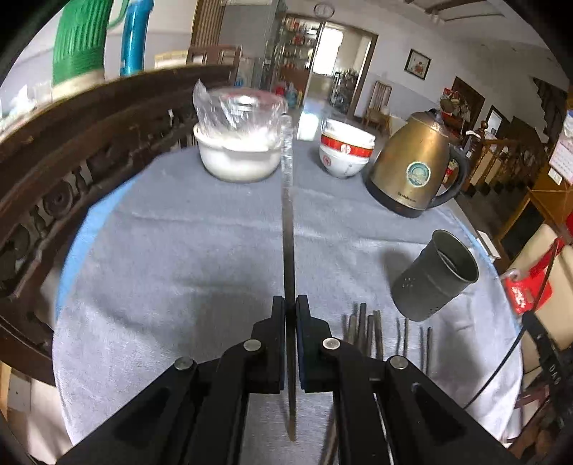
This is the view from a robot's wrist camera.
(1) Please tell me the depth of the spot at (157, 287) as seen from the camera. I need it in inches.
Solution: 8.4 in
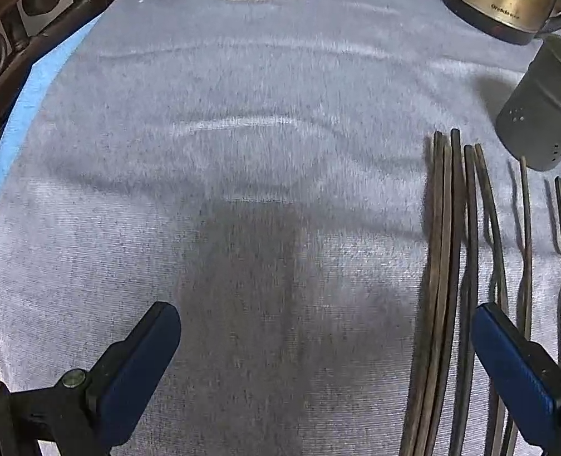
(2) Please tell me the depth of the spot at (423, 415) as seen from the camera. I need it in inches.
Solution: 6.2 in
